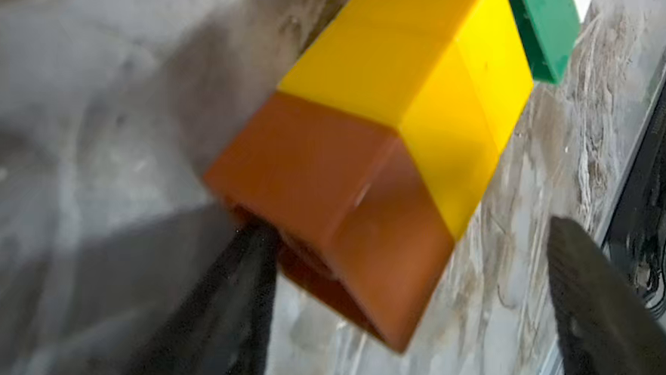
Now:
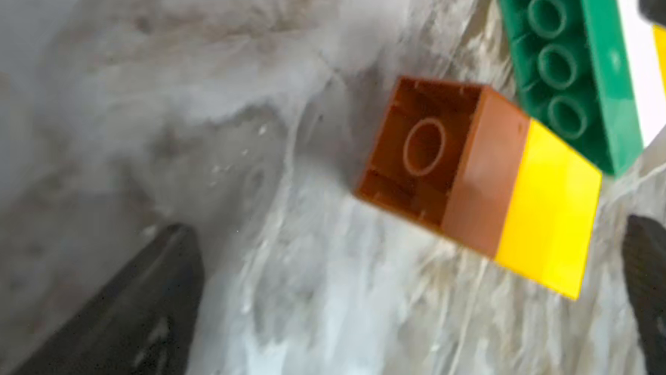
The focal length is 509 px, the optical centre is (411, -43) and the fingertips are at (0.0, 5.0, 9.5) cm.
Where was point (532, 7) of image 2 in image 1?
out of view
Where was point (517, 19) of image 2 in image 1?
out of view
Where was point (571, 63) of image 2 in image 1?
out of view
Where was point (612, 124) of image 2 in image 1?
[547, 37]
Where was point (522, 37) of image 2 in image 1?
out of view
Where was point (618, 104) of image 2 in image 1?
[551, 11]
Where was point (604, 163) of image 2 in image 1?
[543, 76]
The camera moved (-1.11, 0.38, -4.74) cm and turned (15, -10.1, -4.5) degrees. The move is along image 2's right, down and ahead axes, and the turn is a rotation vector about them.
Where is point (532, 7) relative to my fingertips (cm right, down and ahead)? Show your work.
Same point in image 1: out of view, so can't triangulate
Depth ≈ 16.0 cm
Right of the camera = (x − centre x) × depth / focal length = (532 − 411) × 16.0 / 509 = 3.8 cm
Down from the camera = (y − centre y) × depth / focal length = (7 − (-43)) × 16.0 / 509 = 1.6 cm
Offset = (right, down, depth) − fingertips = (3.8, 1.6, 16.0) − (0.0, 5.0, 9.5) = (3.8, -3.4, 6.5) cm
Would the fingertips close on that exact spot? no
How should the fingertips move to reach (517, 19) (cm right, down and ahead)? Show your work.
Same point in image 1: out of view, so can't triangulate
Depth ≈ 16.8 cm
Right of the camera = (x − centre x) × depth / focal length = (517 − 411) × 16.8 / 509 = 3.5 cm
Down from the camera = (y − centre y) × depth / focal length = (19 − (-43)) × 16.8 / 509 = 2.0 cm
Offset = (right, down, depth) − fingertips = (3.5, 2.0, 16.8) − (0.0, 5.0, 9.5) = (3.5, -3.0, 7.3) cm
Would the fingertips close on that exact spot? no
